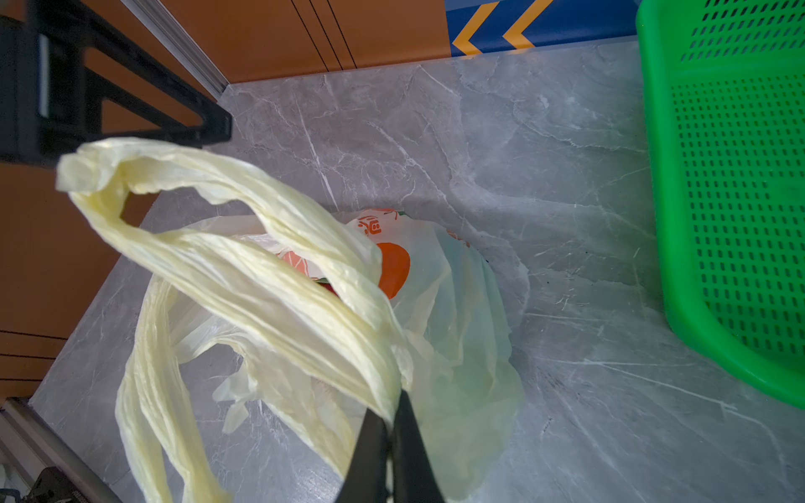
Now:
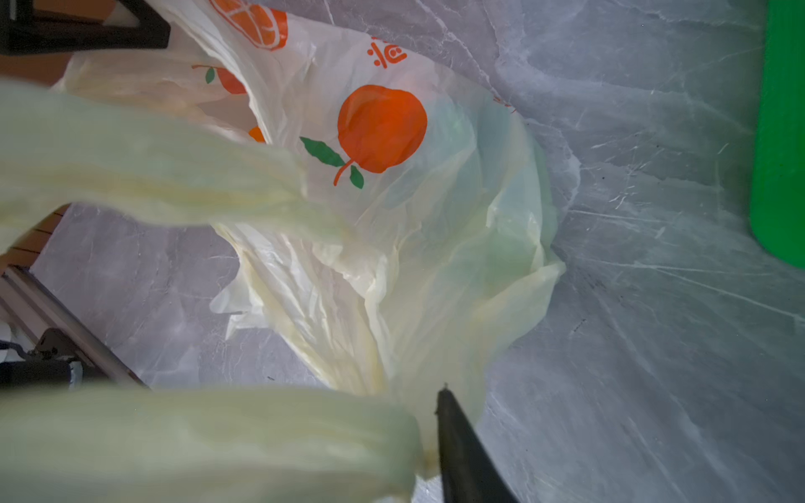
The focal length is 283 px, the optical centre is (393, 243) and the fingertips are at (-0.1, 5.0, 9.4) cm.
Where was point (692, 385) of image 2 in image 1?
[650, 478]
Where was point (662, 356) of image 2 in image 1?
[621, 451]
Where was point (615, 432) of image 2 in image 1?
out of view
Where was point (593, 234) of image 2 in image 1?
[546, 334]
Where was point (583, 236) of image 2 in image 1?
[539, 337]
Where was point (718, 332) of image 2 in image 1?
[662, 423]
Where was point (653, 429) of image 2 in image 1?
out of view
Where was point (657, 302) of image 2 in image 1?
[609, 397]
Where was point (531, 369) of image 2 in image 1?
[512, 473]
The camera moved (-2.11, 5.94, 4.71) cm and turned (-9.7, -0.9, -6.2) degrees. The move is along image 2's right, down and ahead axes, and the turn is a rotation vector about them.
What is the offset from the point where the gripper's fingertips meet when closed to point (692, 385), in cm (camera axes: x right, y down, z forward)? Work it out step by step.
In image 1: (650, 478)
Lens distortion: small
Corrected for the turn = (650, 478) rotated by (9.7, 0.9, 6.2) degrees = (605, 431)
Parallax in x = 605 − 692 = -87 px
Pixels from centre = 605 − 393 = 212 px
Depth = (focal length × move right − pixels from centre × move ahead) ÷ parallax = (283 × (-2.11) − 212 × 4.71) ÷ (-87) = (-597.13 − 998.52) ÷ (-87) = -1595.65 ÷ (-87) = 18.3 cm
Right of the camera ≈ 19.5 cm
Down from the camera ≈ 8.7 cm
Offset = (right, down, depth) − fingertips = (19.5, 8.7, 18.3) − (-0.1, 5.0, 9.4) = (19.6, 3.7, 8.9) cm
Is that point where the fingertips would close? no
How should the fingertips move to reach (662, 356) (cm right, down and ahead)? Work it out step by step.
In image 1: (621, 451)
Lens distortion: small
Corrected for the turn = (621, 451) rotated by (9.7, 0.9, 6.2) degrees = (585, 407)
Parallax in x = 585 − 662 = -77 px
Pixels from centre = 585 − 393 = 192 px
Depth = (focal length × move right − pixels from centre × move ahead) ÷ parallax = (283 × (-2.11) − 192 × 4.71) ÷ (-77) = (-597.13 − 904.32) ÷ (-77) = -1501.45 ÷ (-77) = 19.5 cm
Right of the camera ≈ 18.6 cm
Down from the camera ≈ 7.4 cm
Offset = (right, down, depth) − fingertips = (18.6, 7.4, 19.5) − (-0.1, 5.0, 9.4) = (18.7, 2.4, 10.1) cm
Is that point where the fingertips would close? no
